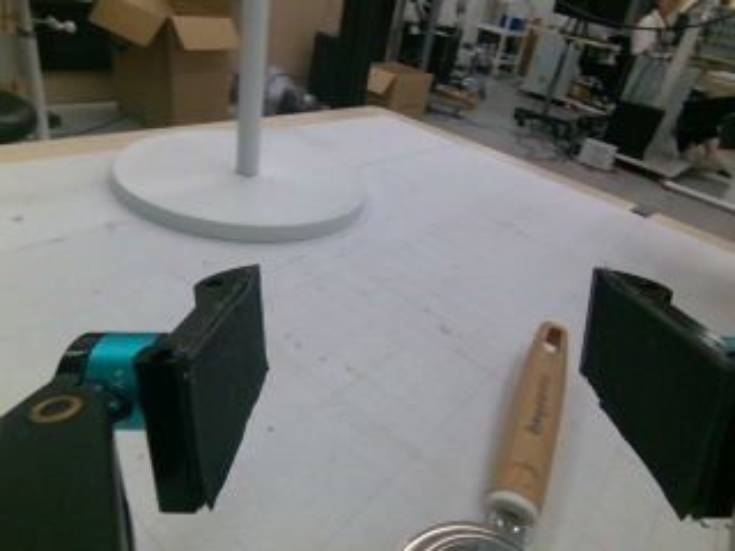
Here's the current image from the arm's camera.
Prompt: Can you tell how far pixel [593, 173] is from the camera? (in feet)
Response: 9.8 feet

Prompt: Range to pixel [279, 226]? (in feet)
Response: 1.2 feet

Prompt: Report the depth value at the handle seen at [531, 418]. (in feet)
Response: 0.7 feet

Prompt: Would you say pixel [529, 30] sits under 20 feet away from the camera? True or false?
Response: True

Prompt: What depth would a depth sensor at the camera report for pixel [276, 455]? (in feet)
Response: 0.7 feet

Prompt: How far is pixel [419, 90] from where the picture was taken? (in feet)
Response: 9.2 feet

